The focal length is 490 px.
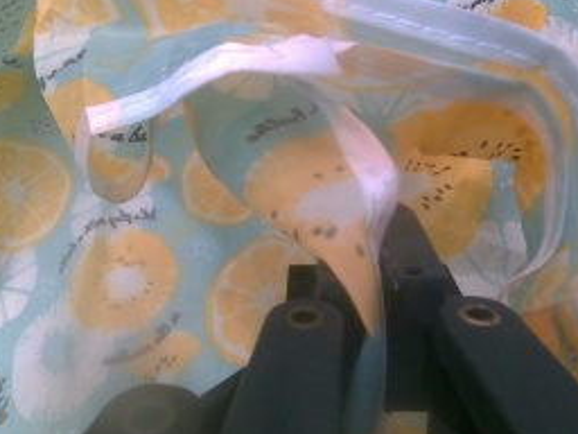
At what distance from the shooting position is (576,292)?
0.14 m

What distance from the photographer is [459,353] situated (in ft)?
0.21

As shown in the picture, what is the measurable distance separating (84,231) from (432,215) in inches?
5.89

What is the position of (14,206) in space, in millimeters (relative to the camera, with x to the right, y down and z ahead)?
(-127, -5, 235)

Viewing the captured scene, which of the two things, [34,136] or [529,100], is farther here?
[34,136]

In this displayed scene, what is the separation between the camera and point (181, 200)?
21.8 centimetres

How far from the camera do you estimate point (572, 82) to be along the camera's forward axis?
0.406 feet

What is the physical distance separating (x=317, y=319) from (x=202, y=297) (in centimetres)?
13.6

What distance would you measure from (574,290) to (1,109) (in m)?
0.24

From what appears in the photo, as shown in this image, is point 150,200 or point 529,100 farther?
point 150,200

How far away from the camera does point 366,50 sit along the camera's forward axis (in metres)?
0.12

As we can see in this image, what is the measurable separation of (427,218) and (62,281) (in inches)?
6.13

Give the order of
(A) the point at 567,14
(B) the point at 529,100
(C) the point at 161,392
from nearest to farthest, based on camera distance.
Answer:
(C) the point at 161,392
(B) the point at 529,100
(A) the point at 567,14

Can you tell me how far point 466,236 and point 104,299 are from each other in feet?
0.48

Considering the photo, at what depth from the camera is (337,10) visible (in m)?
0.12

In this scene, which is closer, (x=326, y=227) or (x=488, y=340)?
(x=488, y=340)

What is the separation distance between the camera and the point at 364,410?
0.08 meters

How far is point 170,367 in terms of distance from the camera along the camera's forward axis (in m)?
0.19

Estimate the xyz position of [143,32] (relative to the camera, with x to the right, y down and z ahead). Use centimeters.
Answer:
(-3.7, -4.7, 12.8)

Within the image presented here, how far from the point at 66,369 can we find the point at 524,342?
18.7cm

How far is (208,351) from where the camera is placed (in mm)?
190

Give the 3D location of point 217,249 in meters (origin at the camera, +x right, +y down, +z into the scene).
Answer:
(-0.029, 0.014, 0.207)

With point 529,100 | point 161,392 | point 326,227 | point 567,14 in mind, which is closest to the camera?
point 161,392
